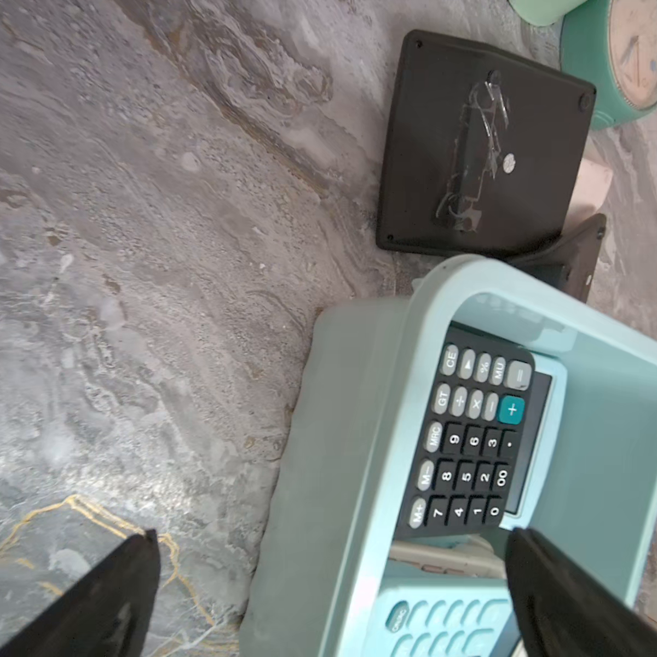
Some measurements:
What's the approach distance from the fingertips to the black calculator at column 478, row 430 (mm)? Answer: roughly 116 millimetres
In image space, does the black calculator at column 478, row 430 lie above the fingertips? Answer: yes
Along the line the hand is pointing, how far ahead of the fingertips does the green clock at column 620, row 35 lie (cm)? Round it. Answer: roughly 32 centimetres
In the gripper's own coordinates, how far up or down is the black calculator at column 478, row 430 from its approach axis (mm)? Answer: 63 millimetres down
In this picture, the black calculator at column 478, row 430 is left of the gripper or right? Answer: right
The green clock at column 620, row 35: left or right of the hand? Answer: right
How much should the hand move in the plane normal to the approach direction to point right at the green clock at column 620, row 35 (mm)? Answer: 246 millimetres right, then 161 millimetres up
